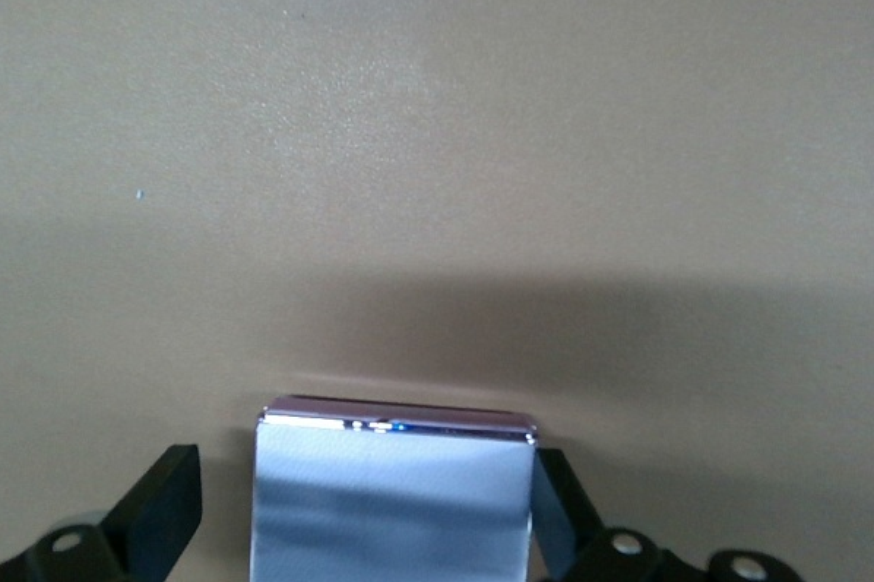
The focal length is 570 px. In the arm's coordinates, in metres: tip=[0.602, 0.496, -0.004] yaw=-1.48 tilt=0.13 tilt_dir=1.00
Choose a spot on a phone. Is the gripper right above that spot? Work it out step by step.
Phone: pixel (392, 503)
Spot straight below the gripper: (372, 462)
Offset right in the picture ≈ 0.008 m
Offset up in the picture ≈ -0.005 m
Picture right, in the arm's axes = (cos(yaw), sin(yaw)) = (cos(-1.48), sin(-1.48)) = (0.091, -0.996)
Picture up, in the arm's axes = (-sin(yaw), cos(yaw)) = (0.996, 0.091)
Move = offset right * picture right + offset up * picture up = 0.008 * (0.091, -0.996) + (-0.005) * (0.996, 0.091) = (-0.004, -0.008) m
New position = tip + move = (0.602, 0.496) + (-0.004, -0.008) = (0.598, 0.488) m
Length of the move = sqrt((-0.004)^2 + (-0.008)^2) = 0.009 m
Lined up (within 0.02 m)? 0.009 < 0.02, so yes
